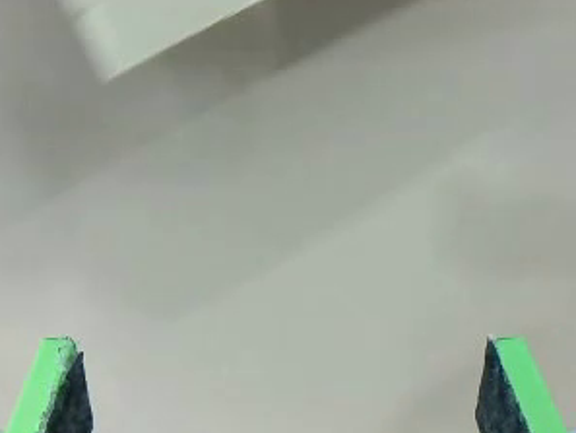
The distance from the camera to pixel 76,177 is 16.1 inches.
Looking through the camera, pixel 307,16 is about 16.2 inches away.
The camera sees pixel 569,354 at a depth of 14.9 inches.
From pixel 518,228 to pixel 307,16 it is 7.0 inches.
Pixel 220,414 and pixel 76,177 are 6.4 inches apart.
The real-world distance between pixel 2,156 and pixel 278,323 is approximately 7.8 inches.
